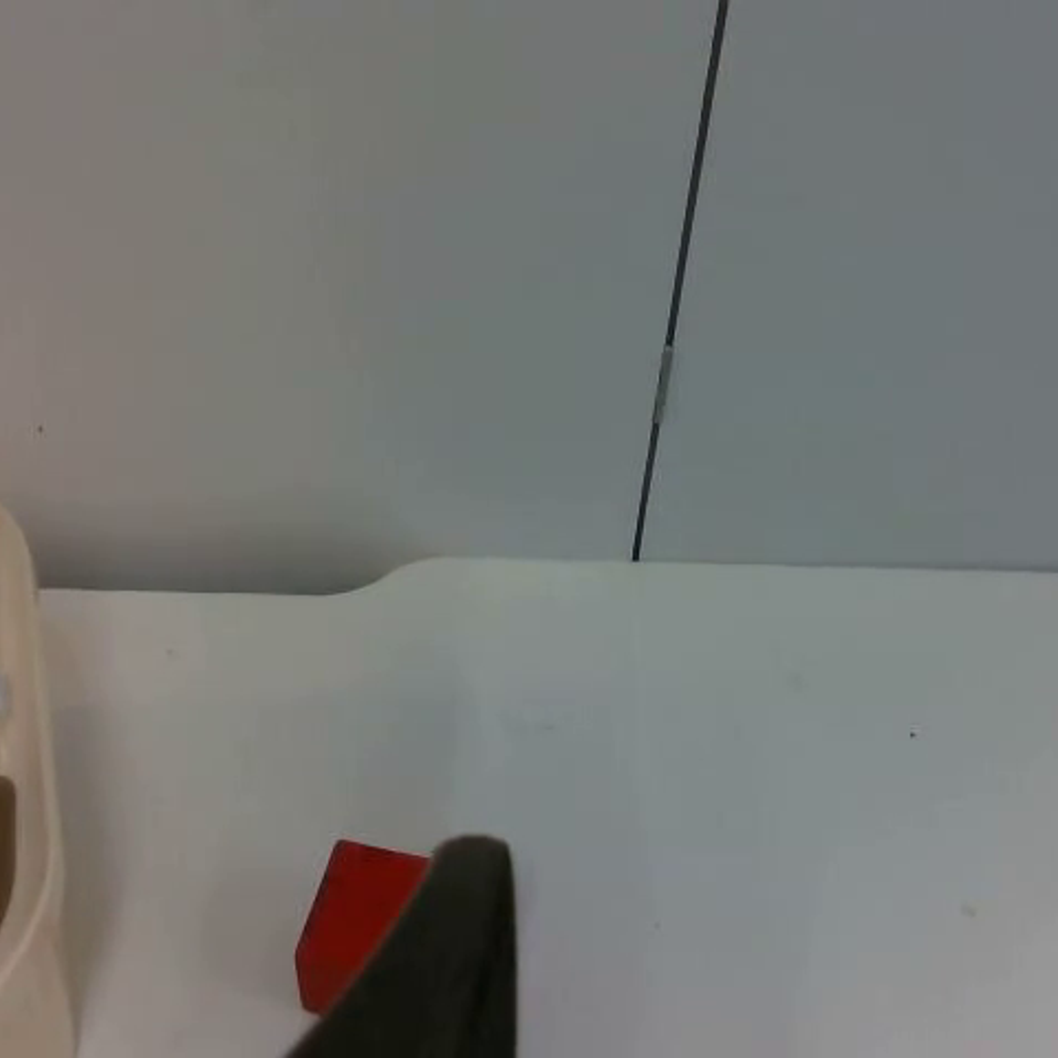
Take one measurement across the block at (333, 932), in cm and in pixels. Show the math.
Physical span ≈ 6.2 cm
Edge pixels: (298, 989), (386, 850)
Apparent span = √((386 - 298)² + (989 - 850)²) = 165 px
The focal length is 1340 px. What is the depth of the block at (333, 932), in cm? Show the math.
Distance from the camera = focal length · physical span / apparent span = 1340 · 6.2 / 165 = 50.4 cm
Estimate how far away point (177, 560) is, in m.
0.71
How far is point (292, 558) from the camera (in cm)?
71.5
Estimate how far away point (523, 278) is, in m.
0.59
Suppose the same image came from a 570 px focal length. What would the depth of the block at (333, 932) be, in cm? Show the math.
Distance from the camera = focal length · physical span / apparent span = 570 · 6.2 / 165 = 21.4 cm
